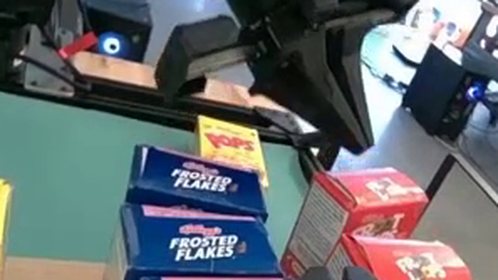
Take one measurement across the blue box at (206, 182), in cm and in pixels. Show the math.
True span ≈ 6.8 cm
Edges: (130, 173), (260, 189)
Apparent span = √((260 − 130)² + (189 − 173)²) = 131 px
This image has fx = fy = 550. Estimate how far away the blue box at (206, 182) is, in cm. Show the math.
Depth = focal length × true span ÷ apparent span = 550 × 6.8 ÷ 131 = 28.5 cm
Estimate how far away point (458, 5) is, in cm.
442.2
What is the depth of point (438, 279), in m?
0.290
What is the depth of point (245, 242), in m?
0.251
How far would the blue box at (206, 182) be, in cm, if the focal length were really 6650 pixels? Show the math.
Depth = focal length × true span ÷ apparent span = 6650 × 6.8 ÷ 131 = 345.2 cm
